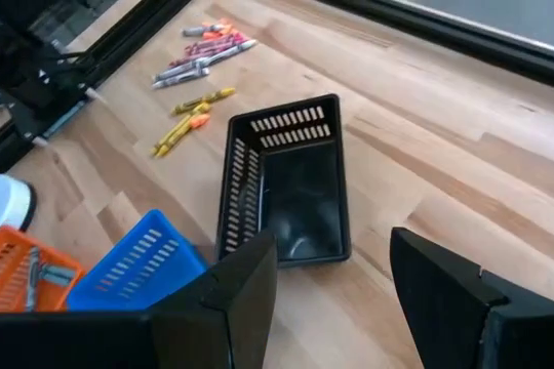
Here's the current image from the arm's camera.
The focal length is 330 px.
Operator question: is the orange basket at pixel (0, 265) to the gripper's left in this view? (yes/no)
yes

How far forward is the orange basket at pixel (0, 265), measured from the fingertips along where the gripper points? Measure in metres.
0.215

From the wrist cam's point of view, where is the blue basket at pixel (153, 262) relative to the gripper's aim, horizontally and vertically? Measure in metres.
0.167 left; 0.137 down

Does the robot need to move its hand up or down, as its camera sees things, to point at the orange basket at pixel (0, 265)?
down

Should the hand be moved left or right to match up with the black basket at pixel (283, 194)?
left

Along the approach direction, how far is the black basket at pixel (283, 194) past the fingertips? Measure in metres.
0.218

